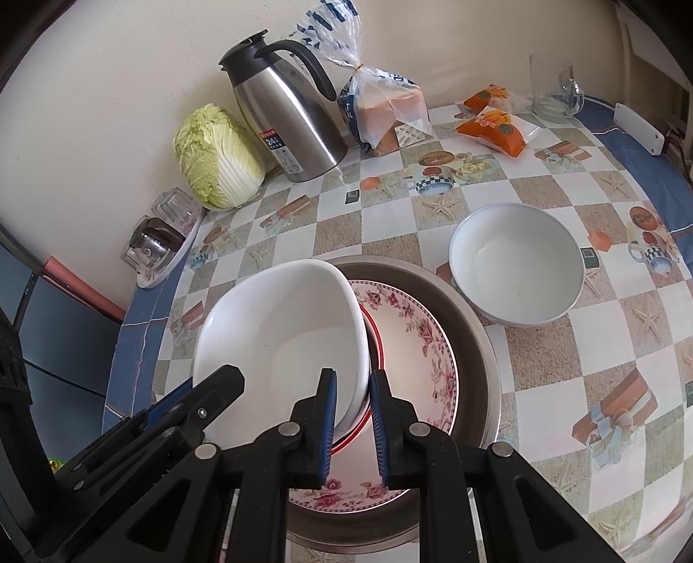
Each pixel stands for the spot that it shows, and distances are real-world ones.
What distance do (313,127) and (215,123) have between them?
0.168m

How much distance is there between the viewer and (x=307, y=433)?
0.075 meters

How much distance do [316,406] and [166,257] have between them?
23.90 inches

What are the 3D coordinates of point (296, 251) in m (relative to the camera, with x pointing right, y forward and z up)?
(-0.069, 0.367, 0.042)

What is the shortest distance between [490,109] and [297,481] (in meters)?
0.471

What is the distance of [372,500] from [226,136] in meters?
0.518

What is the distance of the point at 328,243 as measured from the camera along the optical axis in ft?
1.139

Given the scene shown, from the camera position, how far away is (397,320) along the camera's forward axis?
210 mm

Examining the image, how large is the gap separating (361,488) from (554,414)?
16.2cm

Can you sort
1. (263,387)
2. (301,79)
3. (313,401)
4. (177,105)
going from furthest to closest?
(177,105) → (301,79) → (263,387) → (313,401)

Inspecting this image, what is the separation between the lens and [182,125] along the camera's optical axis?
373 millimetres

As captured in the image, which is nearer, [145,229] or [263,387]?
[263,387]

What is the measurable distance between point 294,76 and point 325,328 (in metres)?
0.397

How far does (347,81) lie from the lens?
365 mm

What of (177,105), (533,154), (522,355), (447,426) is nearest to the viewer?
(447,426)

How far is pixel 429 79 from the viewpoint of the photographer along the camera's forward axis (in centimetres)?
40.2

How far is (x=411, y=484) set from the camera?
2.34 inches

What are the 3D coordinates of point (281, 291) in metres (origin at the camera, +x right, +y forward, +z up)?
(-0.042, 0.172, -0.006)

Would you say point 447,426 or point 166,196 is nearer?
point 447,426

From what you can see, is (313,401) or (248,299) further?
(248,299)

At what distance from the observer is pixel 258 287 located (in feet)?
0.560

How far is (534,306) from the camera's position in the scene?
0.188 m

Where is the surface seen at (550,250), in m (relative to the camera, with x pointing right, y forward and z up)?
(0.176, 0.188, 0.031)
